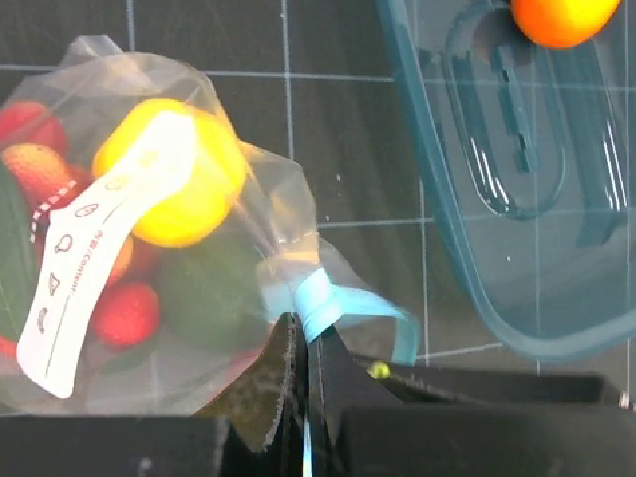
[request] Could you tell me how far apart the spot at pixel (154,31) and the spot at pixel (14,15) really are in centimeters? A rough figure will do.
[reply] around 8 cm
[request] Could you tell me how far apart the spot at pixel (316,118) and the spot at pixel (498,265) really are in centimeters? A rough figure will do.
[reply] around 19 cm
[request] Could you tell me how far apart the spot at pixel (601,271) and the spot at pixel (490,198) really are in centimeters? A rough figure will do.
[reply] around 14 cm
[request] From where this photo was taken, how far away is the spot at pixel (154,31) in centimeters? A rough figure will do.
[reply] around 35 cm
